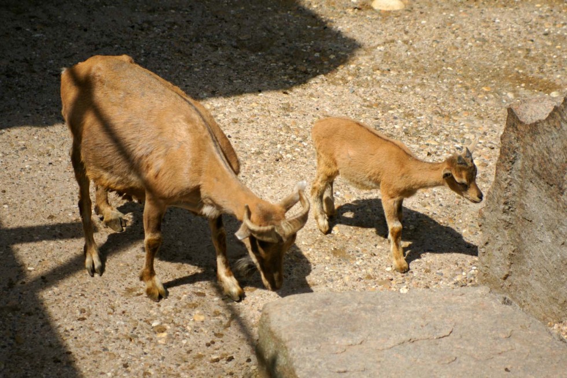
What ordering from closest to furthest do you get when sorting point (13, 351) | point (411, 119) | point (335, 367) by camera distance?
point (335, 367) < point (13, 351) < point (411, 119)

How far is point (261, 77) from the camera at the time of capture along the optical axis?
21266mm

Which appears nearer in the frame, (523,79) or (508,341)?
(508,341)

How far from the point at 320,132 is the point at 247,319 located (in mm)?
3198

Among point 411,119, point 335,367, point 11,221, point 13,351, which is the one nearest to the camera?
point 335,367

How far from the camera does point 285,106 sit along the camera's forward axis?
64.8 ft

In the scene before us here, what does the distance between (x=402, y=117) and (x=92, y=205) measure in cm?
592

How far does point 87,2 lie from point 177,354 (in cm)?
1380

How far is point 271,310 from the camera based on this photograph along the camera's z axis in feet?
33.8

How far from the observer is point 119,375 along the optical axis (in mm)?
10914

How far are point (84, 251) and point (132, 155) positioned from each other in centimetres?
180

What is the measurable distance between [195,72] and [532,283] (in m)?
10.3

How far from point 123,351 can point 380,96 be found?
10.2 m

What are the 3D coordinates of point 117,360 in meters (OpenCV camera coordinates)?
(-1.43, 1.48, 11.23)

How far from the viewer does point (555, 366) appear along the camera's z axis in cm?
961

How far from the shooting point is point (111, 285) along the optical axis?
13086 millimetres

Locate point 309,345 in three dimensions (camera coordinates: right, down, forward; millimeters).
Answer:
(188, 1147, 9508)

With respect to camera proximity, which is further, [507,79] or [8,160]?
[507,79]

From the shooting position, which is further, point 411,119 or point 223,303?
point 411,119

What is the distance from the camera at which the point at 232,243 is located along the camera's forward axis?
1485cm

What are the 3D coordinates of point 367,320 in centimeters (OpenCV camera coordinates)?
(65, 103, 1015)

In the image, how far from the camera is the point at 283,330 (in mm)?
9812

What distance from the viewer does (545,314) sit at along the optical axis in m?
11.9
